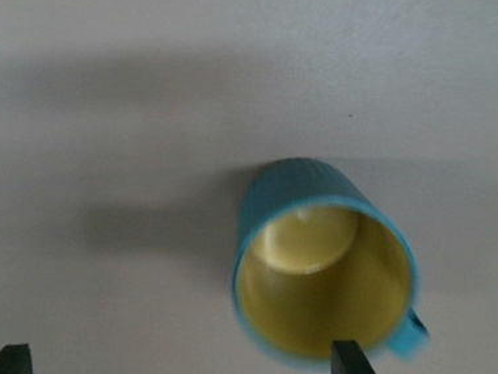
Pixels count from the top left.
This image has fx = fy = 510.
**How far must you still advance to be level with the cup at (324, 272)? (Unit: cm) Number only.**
14.5

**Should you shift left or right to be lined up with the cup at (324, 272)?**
right

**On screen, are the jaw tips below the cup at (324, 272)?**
yes

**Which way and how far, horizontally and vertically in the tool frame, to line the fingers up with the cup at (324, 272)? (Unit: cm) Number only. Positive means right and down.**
[7.9, 2.2]

